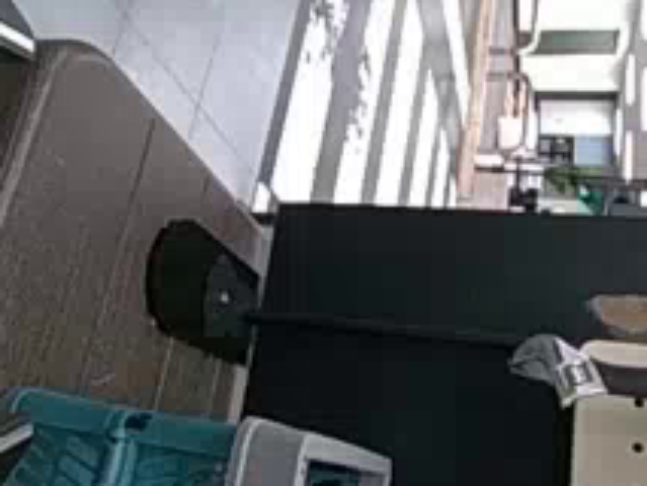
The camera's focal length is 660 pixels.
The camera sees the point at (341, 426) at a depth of 46.7 cm.
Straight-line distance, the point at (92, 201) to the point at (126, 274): 5.1 cm.
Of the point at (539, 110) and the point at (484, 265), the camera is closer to the point at (484, 265).
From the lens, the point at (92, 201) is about 33.6 cm away.
